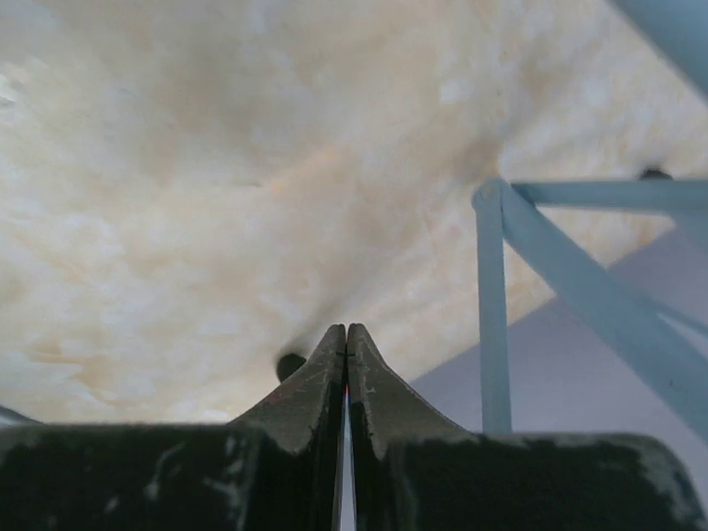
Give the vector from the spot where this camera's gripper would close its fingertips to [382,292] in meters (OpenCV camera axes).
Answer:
(0.018, -0.006, 0.121)

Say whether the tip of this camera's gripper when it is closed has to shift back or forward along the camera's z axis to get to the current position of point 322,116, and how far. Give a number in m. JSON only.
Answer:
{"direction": "forward", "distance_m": 0.036}

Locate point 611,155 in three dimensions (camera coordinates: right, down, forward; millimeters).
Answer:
(147, -63, 270)

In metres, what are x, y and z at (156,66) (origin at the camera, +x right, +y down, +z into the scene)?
(-0.062, -0.063, 0.151)

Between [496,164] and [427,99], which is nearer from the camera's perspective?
[427,99]

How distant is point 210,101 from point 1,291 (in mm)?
108

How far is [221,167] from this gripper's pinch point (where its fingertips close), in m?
0.083

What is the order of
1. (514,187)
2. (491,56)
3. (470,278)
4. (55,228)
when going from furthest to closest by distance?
(470,278), (514,187), (491,56), (55,228)

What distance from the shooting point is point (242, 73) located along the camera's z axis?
16.3 centimetres

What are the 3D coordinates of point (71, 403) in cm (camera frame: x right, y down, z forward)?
(-13.8, 6.7, 23.3)

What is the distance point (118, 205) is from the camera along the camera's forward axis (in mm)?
176

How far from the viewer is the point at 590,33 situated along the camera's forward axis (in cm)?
20.8

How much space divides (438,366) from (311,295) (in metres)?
0.147

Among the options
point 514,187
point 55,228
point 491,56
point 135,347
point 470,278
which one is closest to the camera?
point 55,228

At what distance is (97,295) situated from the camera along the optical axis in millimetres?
199

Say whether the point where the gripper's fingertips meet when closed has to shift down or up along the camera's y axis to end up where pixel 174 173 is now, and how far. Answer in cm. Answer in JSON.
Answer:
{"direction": "up", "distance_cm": 5.6}

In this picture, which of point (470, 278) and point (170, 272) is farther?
point (470, 278)

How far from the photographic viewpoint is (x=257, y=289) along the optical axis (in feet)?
0.759

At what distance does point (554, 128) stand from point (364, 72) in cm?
11.4

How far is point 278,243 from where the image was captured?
218mm

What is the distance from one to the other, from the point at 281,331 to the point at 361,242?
2.60 inches

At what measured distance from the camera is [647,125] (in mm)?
265

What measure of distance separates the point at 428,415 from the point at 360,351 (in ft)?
0.122

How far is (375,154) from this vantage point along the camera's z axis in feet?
0.677

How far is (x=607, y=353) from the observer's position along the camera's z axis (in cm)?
37.7

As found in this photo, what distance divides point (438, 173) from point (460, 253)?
6.4cm

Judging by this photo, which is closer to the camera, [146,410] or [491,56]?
[491,56]
